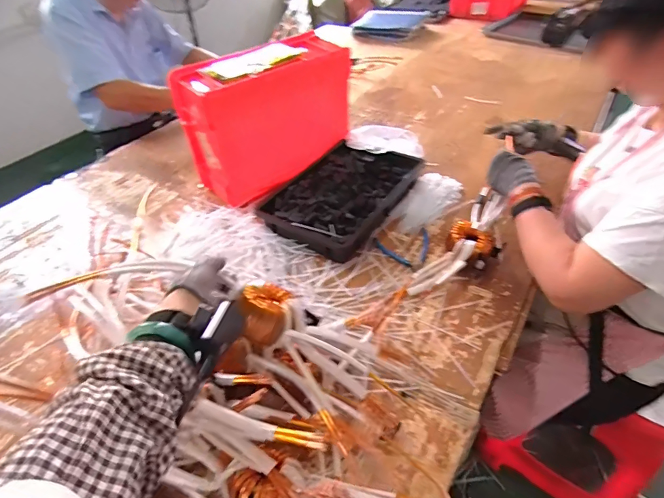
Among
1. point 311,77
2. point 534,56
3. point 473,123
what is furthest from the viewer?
point 534,56

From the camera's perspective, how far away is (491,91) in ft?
4.626

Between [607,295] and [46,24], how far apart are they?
150.1cm

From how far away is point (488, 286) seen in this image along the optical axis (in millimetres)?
749

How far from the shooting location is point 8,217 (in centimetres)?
103.6

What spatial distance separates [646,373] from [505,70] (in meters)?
1.219

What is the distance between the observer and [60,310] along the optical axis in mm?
764

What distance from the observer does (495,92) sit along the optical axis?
1.406m

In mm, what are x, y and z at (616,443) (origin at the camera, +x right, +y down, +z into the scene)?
(604, 414, 836)

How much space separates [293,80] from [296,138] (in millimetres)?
134

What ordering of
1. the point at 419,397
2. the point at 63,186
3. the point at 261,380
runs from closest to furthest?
1. the point at 261,380
2. the point at 419,397
3. the point at 63,186

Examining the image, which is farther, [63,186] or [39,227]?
[63,186]

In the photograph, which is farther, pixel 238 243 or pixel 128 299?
pixel 238 243

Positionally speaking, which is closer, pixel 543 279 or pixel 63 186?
pixel 543 279

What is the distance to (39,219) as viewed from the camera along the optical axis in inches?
39.86

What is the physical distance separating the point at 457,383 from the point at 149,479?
0.454 m

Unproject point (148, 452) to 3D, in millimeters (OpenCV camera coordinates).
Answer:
(-134, 149, 289)

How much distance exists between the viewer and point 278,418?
0.495 meters

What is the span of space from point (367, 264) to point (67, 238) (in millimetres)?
724

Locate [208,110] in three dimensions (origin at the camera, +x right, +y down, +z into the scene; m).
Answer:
(-0.244, -0.273, 0.779)

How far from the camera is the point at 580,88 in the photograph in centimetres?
132.0

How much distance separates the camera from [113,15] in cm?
120.3

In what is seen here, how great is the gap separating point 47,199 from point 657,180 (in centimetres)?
132.1
